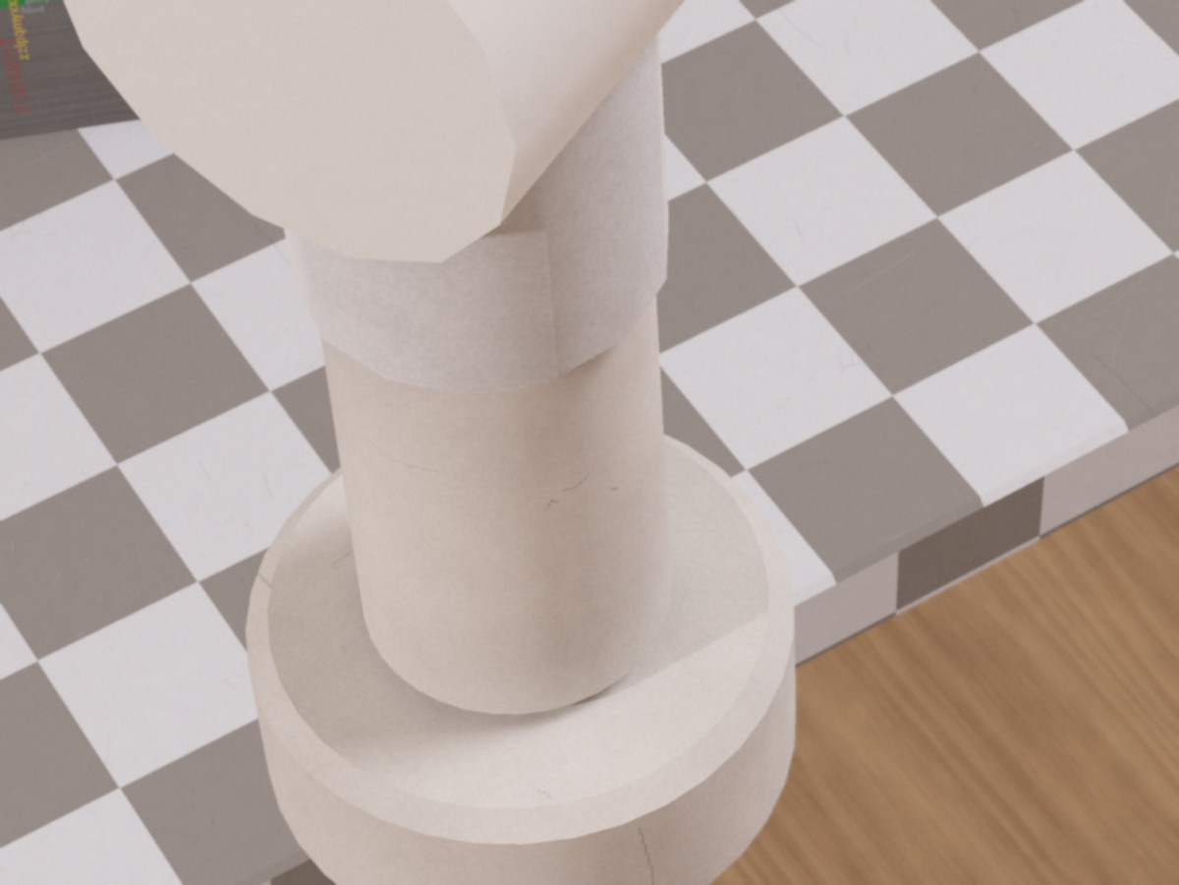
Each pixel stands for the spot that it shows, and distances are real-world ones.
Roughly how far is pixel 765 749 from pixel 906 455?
34.8 cm

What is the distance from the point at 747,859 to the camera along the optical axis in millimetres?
1959

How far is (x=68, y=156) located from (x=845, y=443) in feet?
0.722

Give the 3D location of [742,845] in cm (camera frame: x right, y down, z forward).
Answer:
(2.3, 6.2, 59.8)

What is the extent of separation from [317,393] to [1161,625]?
1155 millimetres

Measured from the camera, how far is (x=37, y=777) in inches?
34.71

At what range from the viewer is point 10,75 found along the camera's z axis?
3.250 ft

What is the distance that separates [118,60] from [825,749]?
1542mm

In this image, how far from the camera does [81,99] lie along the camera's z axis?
100.1 centimetres

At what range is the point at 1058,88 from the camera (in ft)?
3.297

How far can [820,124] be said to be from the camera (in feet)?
3.281

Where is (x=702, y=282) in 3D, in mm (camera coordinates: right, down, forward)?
(28, -40, 968)

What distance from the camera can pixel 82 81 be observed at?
99.6cm

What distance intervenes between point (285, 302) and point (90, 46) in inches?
19.17

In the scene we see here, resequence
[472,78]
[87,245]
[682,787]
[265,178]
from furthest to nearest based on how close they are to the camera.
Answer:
[87,245], [682,787], [265,178], [472,78]

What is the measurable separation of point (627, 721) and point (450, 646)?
31 mm

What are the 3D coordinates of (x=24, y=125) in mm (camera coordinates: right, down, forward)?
(-146, -82, 1005)

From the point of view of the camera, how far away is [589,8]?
0.454m

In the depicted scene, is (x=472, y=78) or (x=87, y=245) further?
(x=87, y=245)

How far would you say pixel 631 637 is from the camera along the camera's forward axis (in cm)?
57.5

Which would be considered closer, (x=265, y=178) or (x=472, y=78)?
(x=472, y=78)

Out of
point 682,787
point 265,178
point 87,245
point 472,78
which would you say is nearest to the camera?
point 472,78

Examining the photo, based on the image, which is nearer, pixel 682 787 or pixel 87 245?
pixel 682 787
